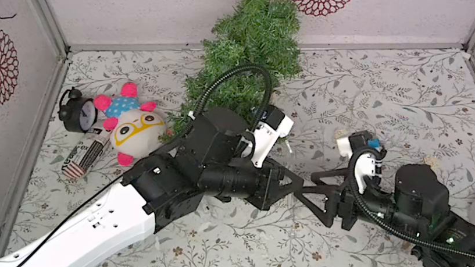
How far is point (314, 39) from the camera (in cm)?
127.1
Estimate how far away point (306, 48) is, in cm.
127.8
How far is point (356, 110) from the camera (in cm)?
110.5
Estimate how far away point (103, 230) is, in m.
0.474
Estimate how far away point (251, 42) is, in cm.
91.4
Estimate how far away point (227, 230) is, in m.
0.901
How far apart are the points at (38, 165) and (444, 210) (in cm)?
85.8
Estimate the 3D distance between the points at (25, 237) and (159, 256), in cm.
28.5
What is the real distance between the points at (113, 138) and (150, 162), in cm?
46.1
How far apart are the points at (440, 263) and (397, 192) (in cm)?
10.7
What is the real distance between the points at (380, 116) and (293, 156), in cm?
25.7
